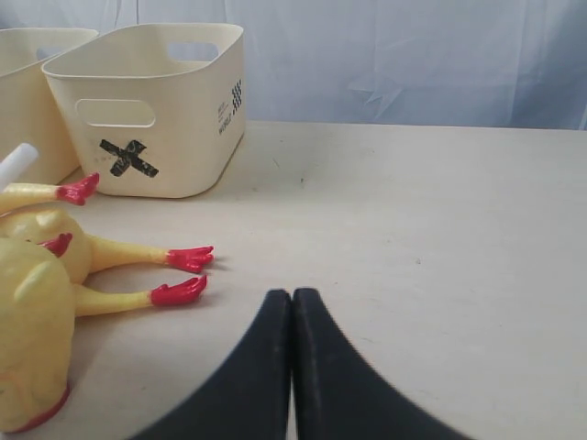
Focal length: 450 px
Depth comparison between the spot at pixel (272, 181) and the table at (441, 229): which is farther?
spot at pixel (272, 181)
The spot at pixel (228, 227) is how far from the table at (441, 229)? Measure in centimeters.
21.4
which one is more distant the spot at pixel (234, 407) or the spot at pixel (280, 248)
spot at pixel (280, 248)
Need the farther of the spot at pixel (419, 197) and the spot at pixel (104, 350) from the camera.
spot at pixel (419, 197)
What's the spatial distance between the spot at pixel (280, 248) and the spot at pixel (104, 350)? Measure in centimeters.
17.2
Does the gap between the lens and the spot at pixel (228, 227) exceed 70 cm? Yes or no?
No.
So how far away from us is the spot at pixel (67, 126) in this picture? Measure in centimeters.
48.6
